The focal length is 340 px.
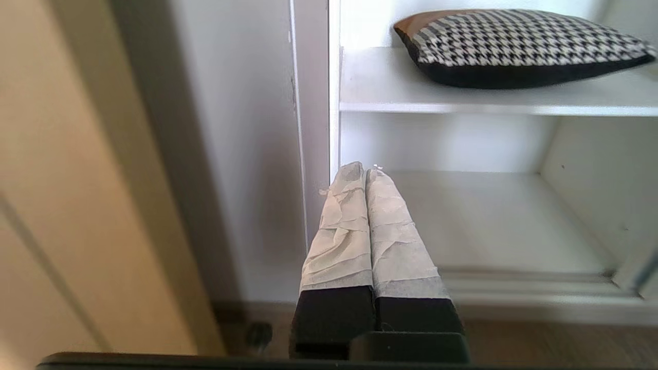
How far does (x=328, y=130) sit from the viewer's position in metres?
0.543

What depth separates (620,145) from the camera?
2.777ft

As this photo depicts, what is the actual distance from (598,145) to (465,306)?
0.588 metres

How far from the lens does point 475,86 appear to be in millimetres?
648

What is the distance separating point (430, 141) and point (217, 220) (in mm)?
730

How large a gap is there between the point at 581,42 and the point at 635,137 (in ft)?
1.269

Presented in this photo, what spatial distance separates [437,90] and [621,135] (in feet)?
1.823

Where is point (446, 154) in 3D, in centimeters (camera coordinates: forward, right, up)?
(110.8, 38.7, 11.4)

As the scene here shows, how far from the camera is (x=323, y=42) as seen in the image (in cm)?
46.3

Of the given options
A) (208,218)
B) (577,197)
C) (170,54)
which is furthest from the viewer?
(577,197)

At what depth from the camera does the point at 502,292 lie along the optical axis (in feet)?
2.667

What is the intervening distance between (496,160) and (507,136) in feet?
0.289

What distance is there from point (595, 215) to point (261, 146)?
36.43 inches

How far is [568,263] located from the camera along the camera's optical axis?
2.816 ft

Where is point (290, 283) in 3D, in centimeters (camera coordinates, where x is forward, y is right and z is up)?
(81.5, -9.8, -23.2)

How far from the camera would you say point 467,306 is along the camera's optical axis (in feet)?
2.615

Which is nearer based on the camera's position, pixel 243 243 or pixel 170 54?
pixel 170 54

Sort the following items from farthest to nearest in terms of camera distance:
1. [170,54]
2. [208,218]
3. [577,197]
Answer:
1. [577,197]
2. [208,218]
3. [170,54]

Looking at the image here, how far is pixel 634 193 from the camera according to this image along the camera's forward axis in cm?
81.0

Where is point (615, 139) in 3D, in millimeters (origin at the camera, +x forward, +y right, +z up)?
(862, 741, 129)

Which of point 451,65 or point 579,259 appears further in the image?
point 579,259

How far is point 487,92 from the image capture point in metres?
0.653
